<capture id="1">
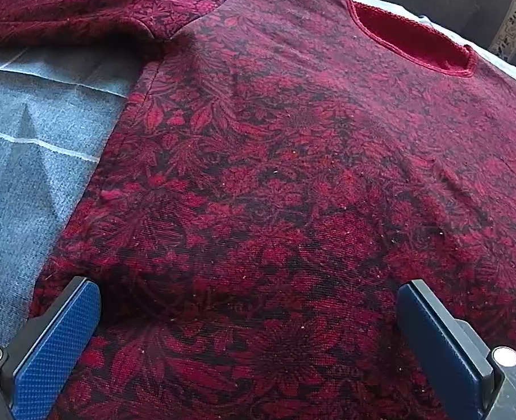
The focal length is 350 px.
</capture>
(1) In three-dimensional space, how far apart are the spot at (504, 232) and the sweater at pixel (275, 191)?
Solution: It's about 12.1 centimeters.
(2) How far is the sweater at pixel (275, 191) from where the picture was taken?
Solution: Estimated at 13.9 centimeters.
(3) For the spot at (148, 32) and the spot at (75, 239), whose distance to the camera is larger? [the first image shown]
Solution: My answer is the spot at (148, 32).
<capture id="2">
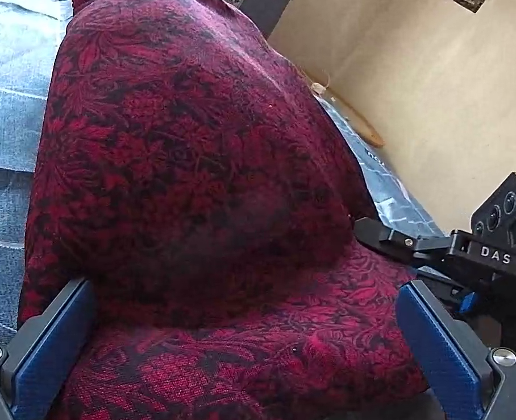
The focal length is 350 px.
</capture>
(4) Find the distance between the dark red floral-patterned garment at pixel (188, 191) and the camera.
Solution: 13.0 centimeters, roughly.
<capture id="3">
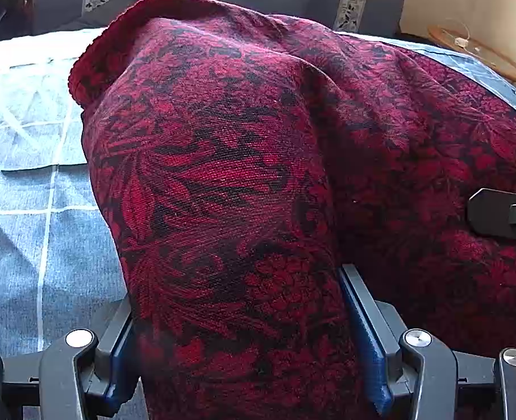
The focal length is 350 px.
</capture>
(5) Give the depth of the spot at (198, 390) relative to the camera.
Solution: Somewhere near 8.5 centimeters.
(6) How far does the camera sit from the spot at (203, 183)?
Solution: Depth: 10.0 centimeters.
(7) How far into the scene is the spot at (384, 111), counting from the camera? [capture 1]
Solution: Roughly 19.8 centimeters.
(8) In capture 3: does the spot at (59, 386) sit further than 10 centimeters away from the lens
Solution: No
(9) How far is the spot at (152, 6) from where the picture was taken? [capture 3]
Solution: Estimated at 16.4 centimeters.
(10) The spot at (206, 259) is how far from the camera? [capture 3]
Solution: I'd estimate 9.3 centimeters.
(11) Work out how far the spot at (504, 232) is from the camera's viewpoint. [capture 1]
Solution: Looks like 14.6 centimeters.
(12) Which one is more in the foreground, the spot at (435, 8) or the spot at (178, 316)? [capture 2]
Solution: The closer one is the spot at (178, 316).
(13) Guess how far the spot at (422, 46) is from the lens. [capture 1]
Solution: 31.8 centimeters or so.
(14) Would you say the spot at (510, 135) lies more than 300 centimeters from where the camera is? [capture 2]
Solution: No
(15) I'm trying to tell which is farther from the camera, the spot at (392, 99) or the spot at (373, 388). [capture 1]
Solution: The spot at (392, 99), by depth.
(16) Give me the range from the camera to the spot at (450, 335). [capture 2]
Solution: I'd say 8.1 centimeters.
